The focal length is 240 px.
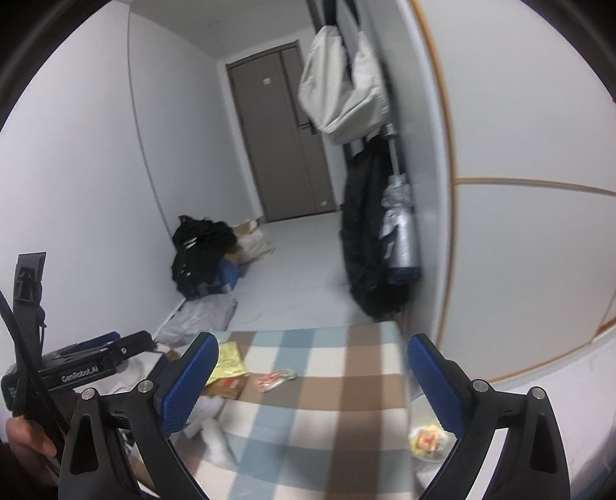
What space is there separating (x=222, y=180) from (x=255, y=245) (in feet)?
2.65

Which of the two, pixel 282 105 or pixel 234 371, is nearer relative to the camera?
pixel 234 371

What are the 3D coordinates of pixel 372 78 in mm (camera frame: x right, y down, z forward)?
(111, -356, 333)

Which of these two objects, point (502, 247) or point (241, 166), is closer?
point (502, 247)

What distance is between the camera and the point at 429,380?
0.264 feet

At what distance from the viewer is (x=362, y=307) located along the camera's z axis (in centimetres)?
64.4

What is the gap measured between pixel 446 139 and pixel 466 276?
0.717 feet

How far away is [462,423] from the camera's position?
54 mm

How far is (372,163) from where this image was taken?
45.9 cm

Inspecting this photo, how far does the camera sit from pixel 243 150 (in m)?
2.28

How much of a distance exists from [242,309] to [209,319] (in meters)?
0.25

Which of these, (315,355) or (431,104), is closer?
(431,104)

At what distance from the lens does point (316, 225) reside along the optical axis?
224.7 cm

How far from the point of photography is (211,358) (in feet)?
0.30

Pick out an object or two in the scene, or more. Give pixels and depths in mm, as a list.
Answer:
- cloth (327, 403): 305 mm
- yellow wrapper (227, 364): 384 mm

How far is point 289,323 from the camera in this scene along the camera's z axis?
3.663ft

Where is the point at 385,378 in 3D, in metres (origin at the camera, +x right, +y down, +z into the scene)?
(0.108, 0.167, 0.317)

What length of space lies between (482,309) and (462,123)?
1.070 feet
